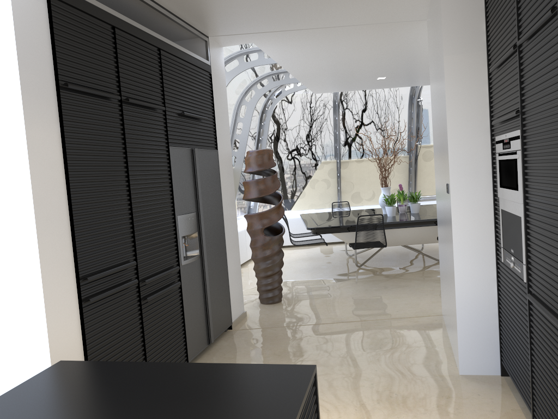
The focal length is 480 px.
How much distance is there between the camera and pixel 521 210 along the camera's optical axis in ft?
8.44

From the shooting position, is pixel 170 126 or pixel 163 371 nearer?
pixel 163 371

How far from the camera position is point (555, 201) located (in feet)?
6.76

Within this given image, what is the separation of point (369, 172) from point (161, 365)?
8.90 m

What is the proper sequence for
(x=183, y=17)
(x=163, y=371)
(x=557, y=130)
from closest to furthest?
(x=163, y=371), (x=557, y=130), (x=183, y=17)

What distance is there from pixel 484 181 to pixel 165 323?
249 centimetres

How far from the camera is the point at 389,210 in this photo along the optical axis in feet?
24.4

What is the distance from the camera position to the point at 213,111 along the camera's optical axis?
472 cm

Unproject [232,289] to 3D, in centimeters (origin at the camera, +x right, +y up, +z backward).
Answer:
(-48, -83, -500)

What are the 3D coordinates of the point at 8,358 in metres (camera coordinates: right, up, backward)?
(-1.40, -0.77, -2.50)

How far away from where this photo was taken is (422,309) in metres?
5.07

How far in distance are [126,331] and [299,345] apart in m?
1.71

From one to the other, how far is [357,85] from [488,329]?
5.47 m

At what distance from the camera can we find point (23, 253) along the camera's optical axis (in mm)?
2422

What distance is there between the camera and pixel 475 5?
3.23m

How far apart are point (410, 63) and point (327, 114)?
11.1 feet

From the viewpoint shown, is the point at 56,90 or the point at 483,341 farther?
the point at 483,341

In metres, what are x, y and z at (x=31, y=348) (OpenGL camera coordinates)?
(-1.26, -0.71, -2.46)

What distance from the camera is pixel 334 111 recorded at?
9798 millimetres

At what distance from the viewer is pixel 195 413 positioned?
1.37m

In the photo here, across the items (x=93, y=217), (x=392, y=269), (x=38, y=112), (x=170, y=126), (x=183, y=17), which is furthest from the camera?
(x=392, y=269)

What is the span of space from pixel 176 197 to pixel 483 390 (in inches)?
103

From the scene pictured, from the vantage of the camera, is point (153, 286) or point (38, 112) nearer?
point (38, 112)
